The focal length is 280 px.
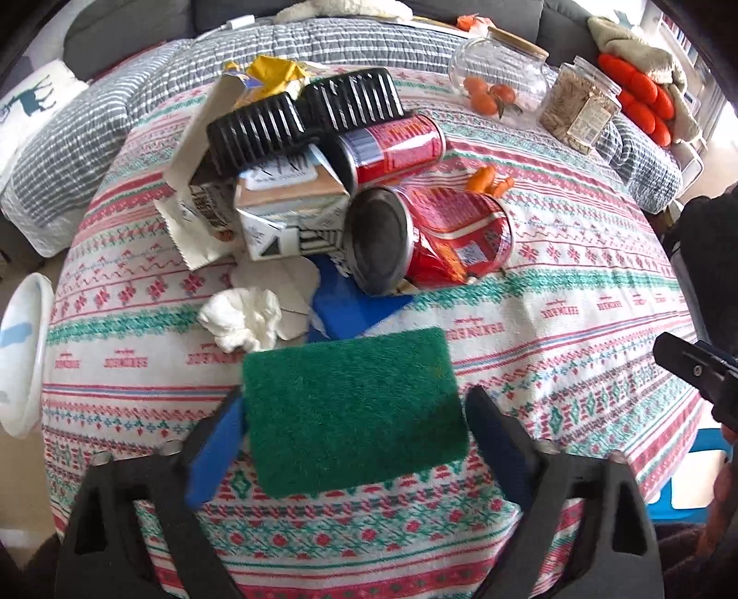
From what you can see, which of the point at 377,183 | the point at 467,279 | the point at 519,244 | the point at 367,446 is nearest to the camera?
the point at 367,446

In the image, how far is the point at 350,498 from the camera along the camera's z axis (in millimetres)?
112

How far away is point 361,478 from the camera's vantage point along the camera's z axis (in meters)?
0.093

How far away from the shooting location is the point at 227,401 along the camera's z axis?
93 mm

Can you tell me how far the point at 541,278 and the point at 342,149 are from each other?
0.498ft

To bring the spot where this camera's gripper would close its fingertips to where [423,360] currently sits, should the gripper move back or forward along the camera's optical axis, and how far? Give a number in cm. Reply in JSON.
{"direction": "back", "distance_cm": 2.2}

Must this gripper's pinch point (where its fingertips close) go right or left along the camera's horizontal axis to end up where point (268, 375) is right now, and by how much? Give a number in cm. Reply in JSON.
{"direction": "left", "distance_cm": 3.5}

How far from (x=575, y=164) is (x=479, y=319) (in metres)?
0.309

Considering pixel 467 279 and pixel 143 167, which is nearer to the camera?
pixel 467 279

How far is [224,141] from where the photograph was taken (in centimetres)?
11.0

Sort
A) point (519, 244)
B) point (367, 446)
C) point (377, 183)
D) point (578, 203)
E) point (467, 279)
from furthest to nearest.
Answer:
point (578, 203) → point (519, 244) → point (377, 183) → point (467, 279) → point (367, 446)

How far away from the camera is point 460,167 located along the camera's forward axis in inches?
8.22

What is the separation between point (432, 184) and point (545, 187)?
0.417 ft

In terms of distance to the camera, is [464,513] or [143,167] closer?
[464,513]

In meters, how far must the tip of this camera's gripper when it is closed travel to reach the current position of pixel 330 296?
0.045

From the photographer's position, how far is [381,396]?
4.01 inches

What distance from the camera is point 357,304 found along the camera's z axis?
13.9 centimetres

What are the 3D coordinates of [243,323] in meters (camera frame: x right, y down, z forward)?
(-0.057, 0.006, 0.128)

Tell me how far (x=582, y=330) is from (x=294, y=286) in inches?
7.44

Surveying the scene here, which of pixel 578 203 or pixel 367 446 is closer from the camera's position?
pixel 367 446

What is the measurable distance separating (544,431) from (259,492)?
152 millimetres

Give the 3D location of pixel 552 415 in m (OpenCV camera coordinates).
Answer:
(0.109, 0.061, 0.127)

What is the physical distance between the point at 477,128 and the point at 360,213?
0.235m

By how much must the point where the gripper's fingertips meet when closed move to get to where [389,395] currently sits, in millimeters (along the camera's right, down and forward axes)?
(11, -3, -28)

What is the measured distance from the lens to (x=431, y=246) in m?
0.113

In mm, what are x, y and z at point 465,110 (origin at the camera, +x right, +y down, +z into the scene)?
(124, -240, 263)

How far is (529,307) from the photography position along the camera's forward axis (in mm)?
157
